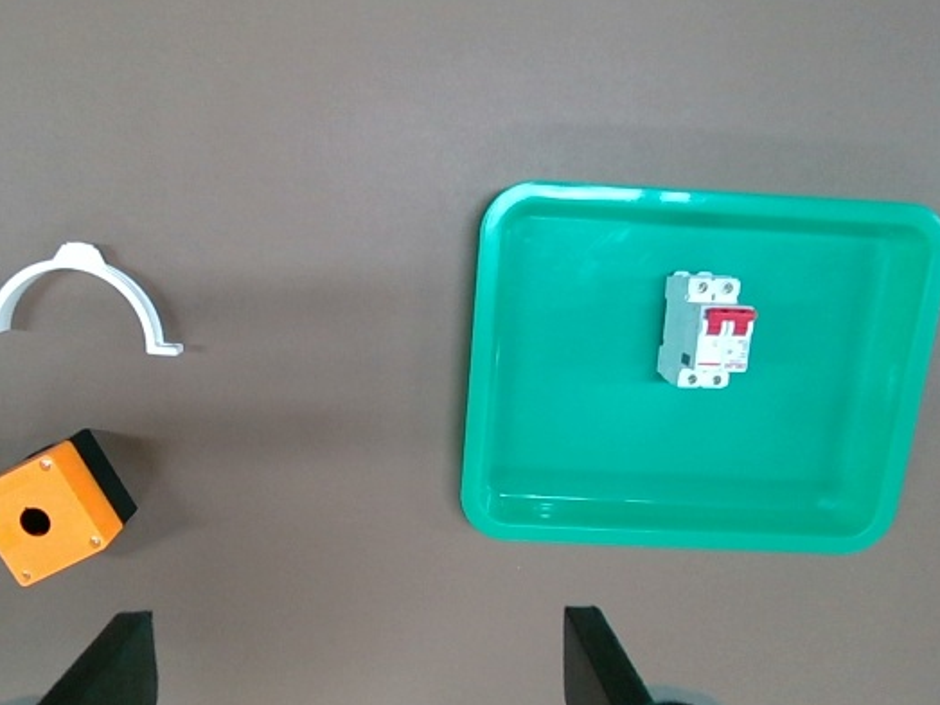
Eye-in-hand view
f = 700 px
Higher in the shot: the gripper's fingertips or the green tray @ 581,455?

the green tray @ 581,455

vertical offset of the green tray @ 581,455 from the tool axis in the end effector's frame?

down: 5.2 cm

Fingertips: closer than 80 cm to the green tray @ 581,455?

yes

